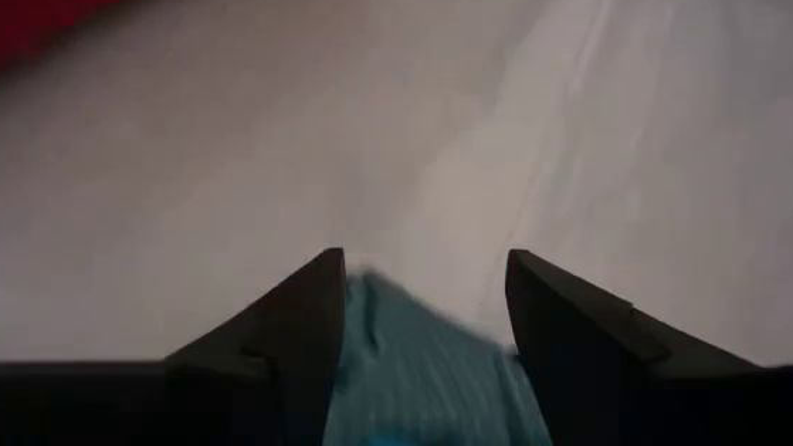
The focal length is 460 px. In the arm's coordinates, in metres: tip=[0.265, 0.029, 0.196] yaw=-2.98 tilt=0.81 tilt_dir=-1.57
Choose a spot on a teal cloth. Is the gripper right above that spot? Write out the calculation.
Teal cloth: pixel (434, 389)
Going straight down, the gripper lands at: (373, 347)
Offset right in the image ~ 0.029 m
Offset up in the image ~ -0.019 m
Image right, in the arm's axes = (cos(yaw), sin(yaw)) = (cos(-2.98), sin(-2.98)) = (-0.987, -0.161)
Image up, in the arm's axes = (-sin(yaw), cos(yaw)) = (0.161, -0.987)
Move = offset right * image right + offset up * image up = 0.029 * (-0.987, -0.161) + (-0.019) * (0.161, -0.987) = (-0.032, 0.014) m
Goal = tip + move = (0.265, 0.029) + (-0.032, 0.014) = (0.233, 0.043) m
Length of the move = sqrt((-0.032)**2 + 0.014**2) = 0.035 m
Lined up (within 0.02 m)? 0.035 >= 0.02, so no
